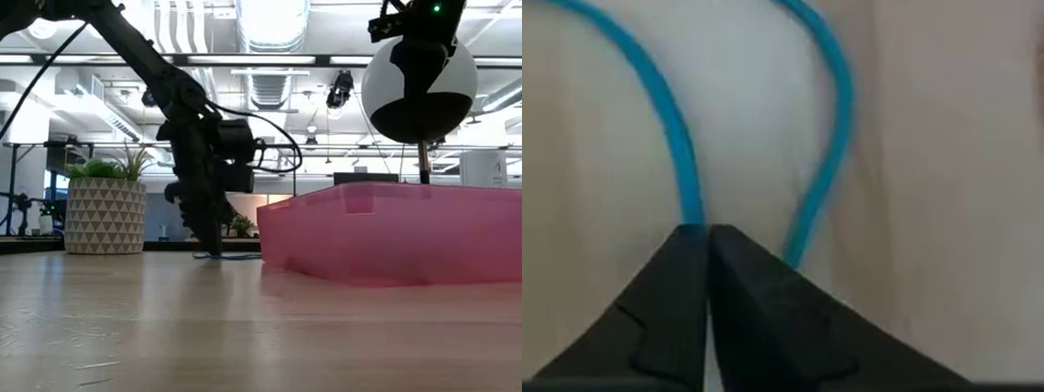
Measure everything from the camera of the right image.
<question>How far off is pixel <524, 10> from whoever took this picture (inches)?</question>
<answer>3.4</answer>
<question>How far away does pixel <563, 52> sit from the point where this was shot (inches)?</question>
<answer>3.5</answer>
<question>Tell me how far into the scene pixel <570, 144> sits, measured from the camera. [inches]</question>
<answer>3.6</answer>
<question>At what distance from the camera does pixel <658, 295> appear (inches)?</question>
<answer>3.0</answer>
